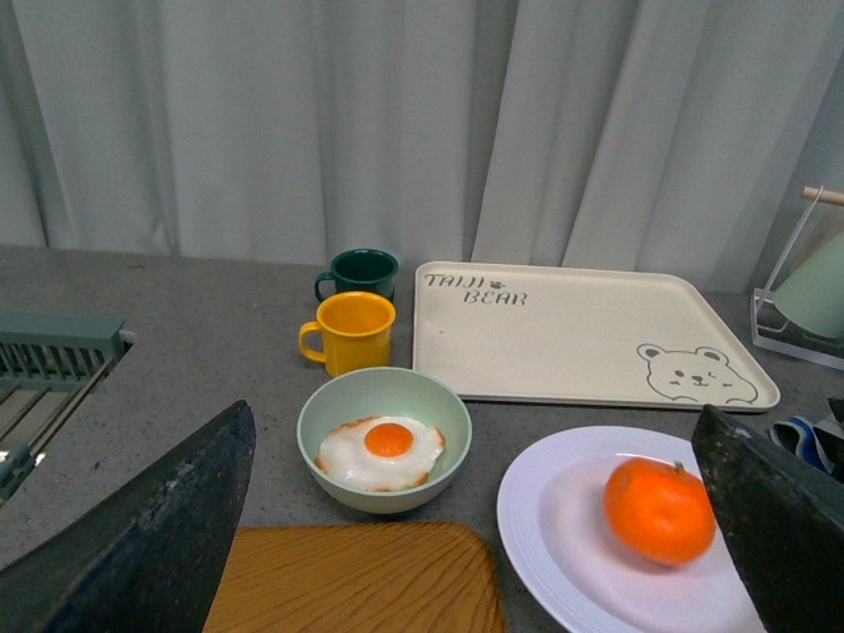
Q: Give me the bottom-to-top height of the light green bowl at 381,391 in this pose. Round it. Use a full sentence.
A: The light green bowl at 381,391 rises 5 cm from the tabletop.
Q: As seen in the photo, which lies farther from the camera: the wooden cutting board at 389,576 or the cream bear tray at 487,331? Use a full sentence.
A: Checking the wooden cutting board at 389,576 against the cream bear tray at 487,331, the farther from the camera turns out to be the cream bear tray.
